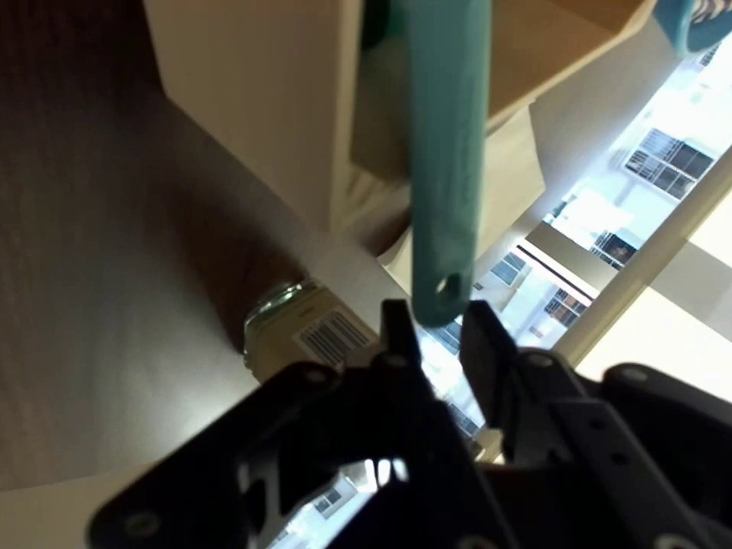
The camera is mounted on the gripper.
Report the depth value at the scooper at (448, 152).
The camera is 10.9 cm from the scooper at (448, 152).
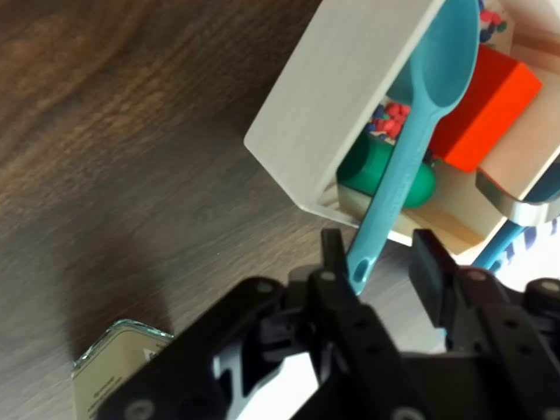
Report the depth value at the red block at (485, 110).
The camera is 21.5 cm from the red block at (485, 110).
